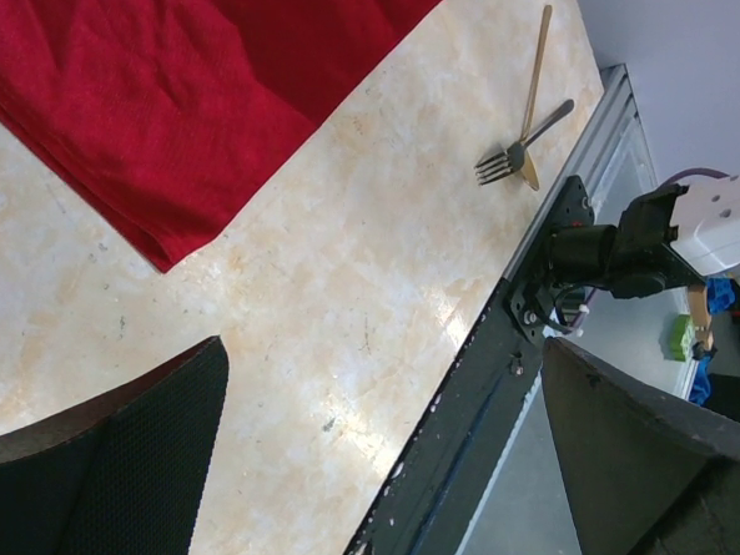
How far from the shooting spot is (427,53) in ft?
1.408

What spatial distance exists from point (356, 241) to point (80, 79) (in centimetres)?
19.1

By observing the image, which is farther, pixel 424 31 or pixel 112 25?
pixel 424 31

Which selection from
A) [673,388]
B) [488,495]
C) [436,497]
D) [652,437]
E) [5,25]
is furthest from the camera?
[673,388]

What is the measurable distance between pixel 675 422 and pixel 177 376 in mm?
95

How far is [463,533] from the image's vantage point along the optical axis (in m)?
0.475

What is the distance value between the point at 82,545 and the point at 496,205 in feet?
1.535

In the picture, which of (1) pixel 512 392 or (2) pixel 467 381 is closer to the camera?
(2) pixel 467 381

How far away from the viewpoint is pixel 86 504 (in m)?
0.079

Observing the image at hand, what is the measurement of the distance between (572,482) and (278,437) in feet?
0.813

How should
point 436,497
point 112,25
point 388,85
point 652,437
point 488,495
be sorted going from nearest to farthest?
1. point 652,437
2. point 112,25
3. point 388,85
4. point 436,497
5. point 488,495

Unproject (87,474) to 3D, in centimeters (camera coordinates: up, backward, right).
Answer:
(-2.9, -7.9, -4.1)

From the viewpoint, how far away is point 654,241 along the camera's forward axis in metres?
0.448

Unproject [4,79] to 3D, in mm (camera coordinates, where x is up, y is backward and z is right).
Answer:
(85, -234, -157)

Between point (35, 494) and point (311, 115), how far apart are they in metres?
0.312

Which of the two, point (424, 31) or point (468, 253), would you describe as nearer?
point (424, 31)

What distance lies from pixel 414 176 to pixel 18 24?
0.874ft

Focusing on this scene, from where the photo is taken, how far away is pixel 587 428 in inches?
4.50

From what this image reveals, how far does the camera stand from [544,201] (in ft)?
1.867

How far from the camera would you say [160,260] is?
11.19 inches

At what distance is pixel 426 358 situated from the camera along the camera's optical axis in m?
0.440

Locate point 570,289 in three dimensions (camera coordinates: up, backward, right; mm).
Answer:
(-13, -561, 212)

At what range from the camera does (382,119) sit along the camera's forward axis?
395 millimetres
